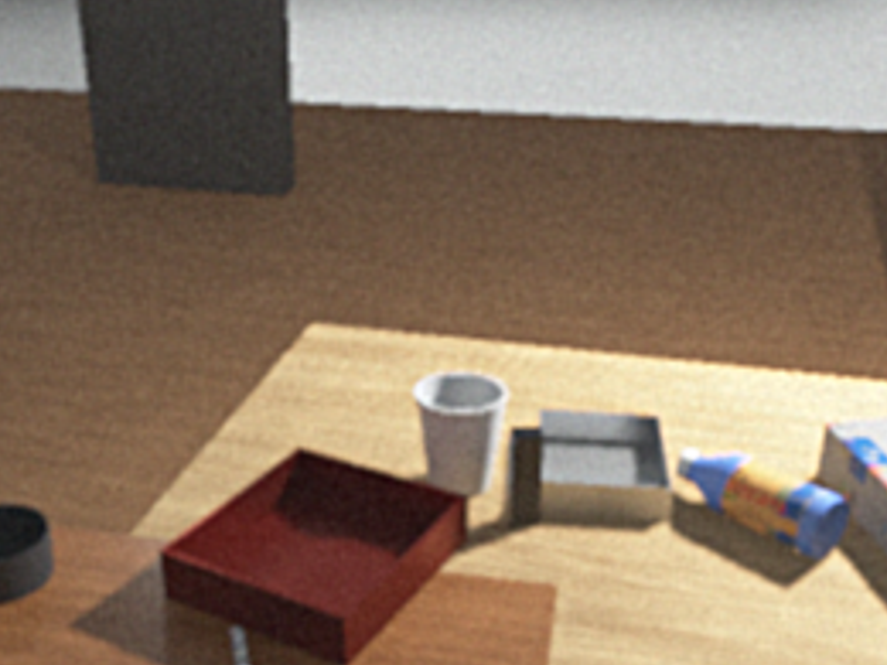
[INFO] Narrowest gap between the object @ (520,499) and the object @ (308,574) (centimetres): 4.8 cm
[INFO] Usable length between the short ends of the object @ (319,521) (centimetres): 20.3 cm
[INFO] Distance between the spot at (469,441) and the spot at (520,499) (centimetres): 7.3 cm
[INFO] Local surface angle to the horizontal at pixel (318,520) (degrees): 0°
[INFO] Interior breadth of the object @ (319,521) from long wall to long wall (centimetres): 17.9 cm
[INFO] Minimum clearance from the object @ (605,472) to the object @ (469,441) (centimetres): 4.0 cm
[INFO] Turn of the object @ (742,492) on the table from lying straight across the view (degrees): 47°
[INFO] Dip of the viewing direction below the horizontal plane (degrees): 23°
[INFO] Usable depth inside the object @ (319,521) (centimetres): 4.5 cm
